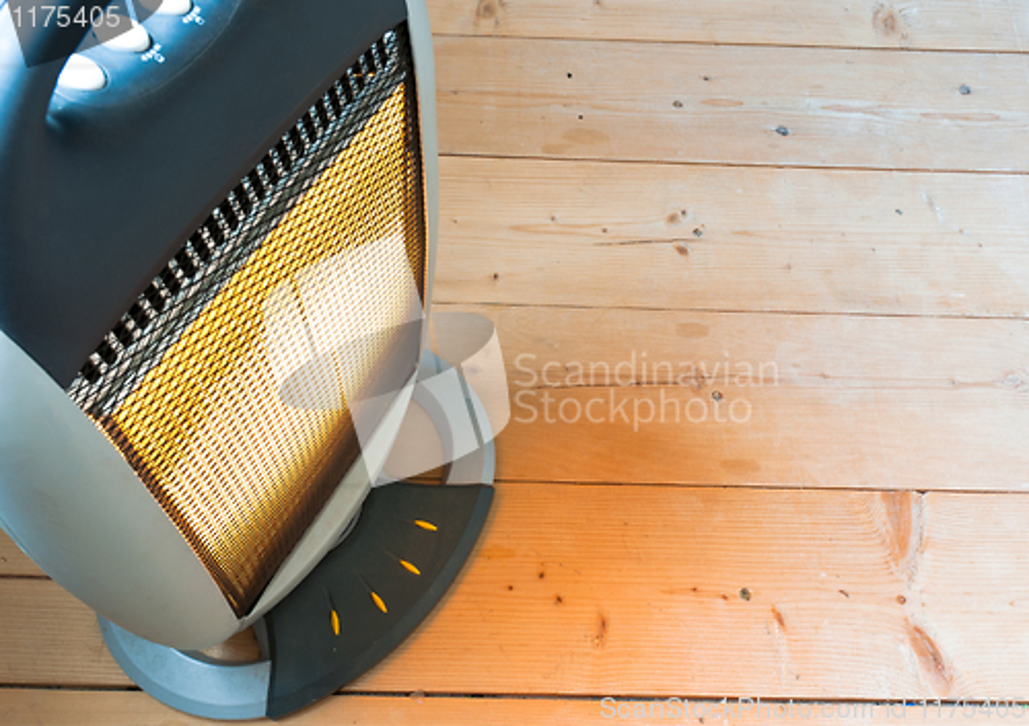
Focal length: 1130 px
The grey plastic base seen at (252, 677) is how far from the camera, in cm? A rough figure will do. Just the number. 68
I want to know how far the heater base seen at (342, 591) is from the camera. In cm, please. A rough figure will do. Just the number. 70
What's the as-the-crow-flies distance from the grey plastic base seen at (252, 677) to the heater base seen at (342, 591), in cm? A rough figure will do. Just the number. 7
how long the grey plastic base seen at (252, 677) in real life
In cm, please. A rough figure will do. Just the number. 26
